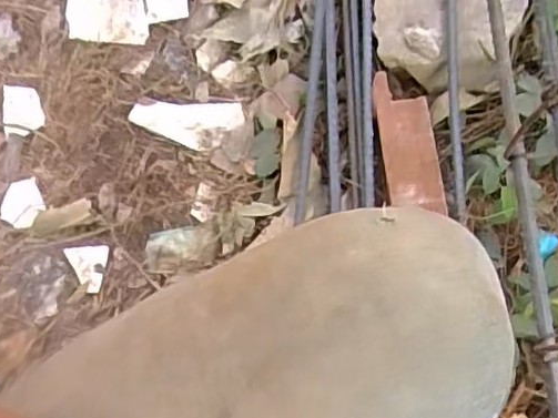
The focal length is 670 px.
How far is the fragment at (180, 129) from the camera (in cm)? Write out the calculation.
Opposite edges: (127, 119), (246, 121)
Physical span ≈ 12.6 cm
Span in pixels = √((246 - 127)² + (121 - 119)²) = 119 px
Depth = focal length · physical span / span in pixels = 670 · 12.6 / 119 = 70.9 cm
